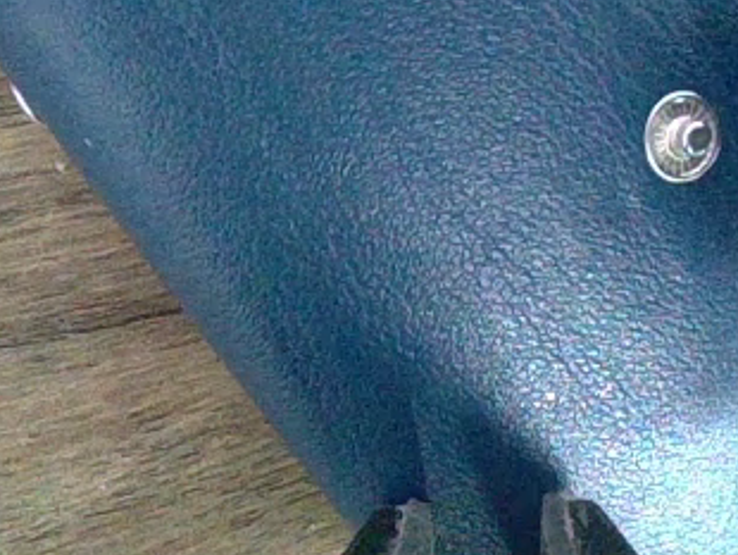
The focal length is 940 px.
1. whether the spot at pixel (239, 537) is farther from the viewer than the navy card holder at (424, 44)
yes
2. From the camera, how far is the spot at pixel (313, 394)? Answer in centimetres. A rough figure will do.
9 centimetres
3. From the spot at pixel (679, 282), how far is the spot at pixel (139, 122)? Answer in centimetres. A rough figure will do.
5 centimetres
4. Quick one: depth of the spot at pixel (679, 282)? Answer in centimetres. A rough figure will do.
9 centimetres
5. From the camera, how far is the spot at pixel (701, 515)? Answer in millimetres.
97 millimetres
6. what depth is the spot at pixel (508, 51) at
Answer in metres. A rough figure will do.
0.08 metres
